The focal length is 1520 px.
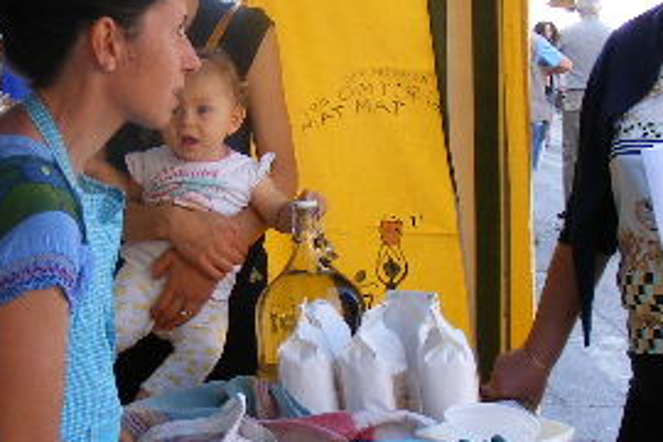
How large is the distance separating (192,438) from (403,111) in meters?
2.61

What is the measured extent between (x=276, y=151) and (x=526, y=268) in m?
1.58

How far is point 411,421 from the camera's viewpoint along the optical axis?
241cm

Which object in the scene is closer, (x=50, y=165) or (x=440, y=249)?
(x=50, y=165)

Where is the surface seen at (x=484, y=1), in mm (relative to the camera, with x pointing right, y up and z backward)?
(466, 671, -4699)

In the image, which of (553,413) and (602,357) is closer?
(553,413)

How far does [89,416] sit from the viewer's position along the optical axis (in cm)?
195

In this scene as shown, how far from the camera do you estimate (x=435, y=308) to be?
8.58 ft

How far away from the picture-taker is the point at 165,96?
6.61 feet

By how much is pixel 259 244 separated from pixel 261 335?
20.8 inches

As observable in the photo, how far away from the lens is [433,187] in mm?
4748

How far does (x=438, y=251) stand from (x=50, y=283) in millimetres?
3028

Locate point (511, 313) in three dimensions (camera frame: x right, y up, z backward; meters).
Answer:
(0.55, -0.28, -4.68)

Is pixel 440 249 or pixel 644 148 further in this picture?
pixel 440 249

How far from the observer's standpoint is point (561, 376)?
25.4 feet

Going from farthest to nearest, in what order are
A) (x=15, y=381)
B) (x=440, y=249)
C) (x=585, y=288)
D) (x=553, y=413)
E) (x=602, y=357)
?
(x=602, y=357) → (x=553, y=413) → (x=440, y=249) → (x=585, y=288) → (x=15, y=381)

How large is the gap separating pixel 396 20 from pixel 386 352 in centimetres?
237

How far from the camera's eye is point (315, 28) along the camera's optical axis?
15.7 feet

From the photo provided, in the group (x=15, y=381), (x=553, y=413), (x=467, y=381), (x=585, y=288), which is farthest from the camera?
(x=553, y=413)

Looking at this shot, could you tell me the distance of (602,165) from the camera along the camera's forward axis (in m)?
2.88

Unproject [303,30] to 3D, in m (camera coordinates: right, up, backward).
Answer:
(-0.09, 0.60, -4.79)

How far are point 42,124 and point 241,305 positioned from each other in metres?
1.32

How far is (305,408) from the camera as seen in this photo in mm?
2529
